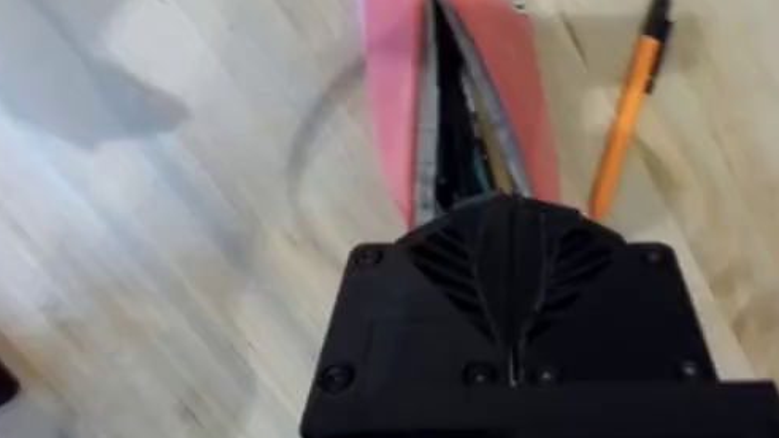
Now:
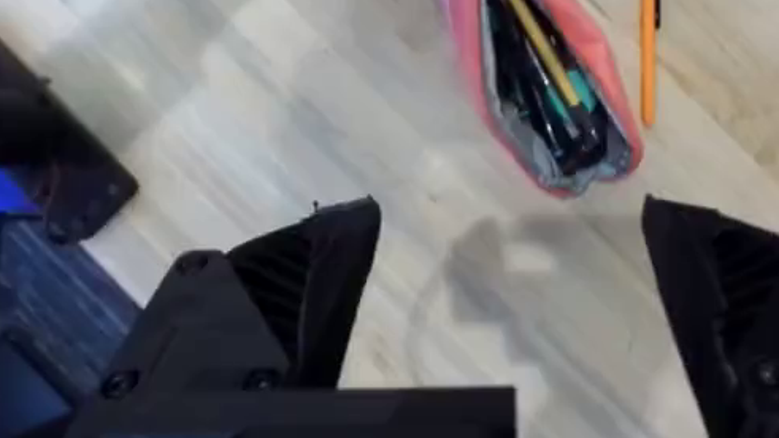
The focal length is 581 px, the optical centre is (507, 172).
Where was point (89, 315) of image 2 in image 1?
out of view
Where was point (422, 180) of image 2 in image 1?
[279, 214]
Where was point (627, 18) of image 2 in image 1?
[611, 63]
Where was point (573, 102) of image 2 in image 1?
[501, 183]
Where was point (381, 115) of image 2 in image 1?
[234, 112]
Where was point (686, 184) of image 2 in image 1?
hidden
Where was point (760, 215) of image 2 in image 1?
hidden
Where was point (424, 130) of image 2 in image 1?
[293, 149]
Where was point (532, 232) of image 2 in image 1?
hidden
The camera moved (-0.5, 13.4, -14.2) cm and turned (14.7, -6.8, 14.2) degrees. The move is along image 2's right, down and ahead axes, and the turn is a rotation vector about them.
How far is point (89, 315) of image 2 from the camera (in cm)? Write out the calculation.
In image 1: out of view, so can't triangulate
Depth ~ 139.9 cm
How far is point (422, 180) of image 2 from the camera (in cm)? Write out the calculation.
In image 1: (279, 214)
Lens distortion: small
With the camera's turn undone = (279, 214) rotated by (-14.7, 6.8, -14.2) degrees = (379, 413)
Shift in y = 413 - 180 = 233 px
Pixels from centre = 413 - 172 = 241 px
Depth = (focal length * move down - pixels from centre * move ahead) / shift = (581 * 13.4 - 241 * (-14.2)) / 233 = (7785.4 - (-3422.2)) / 233 = 11207.6 / 233 = 48.1 cm
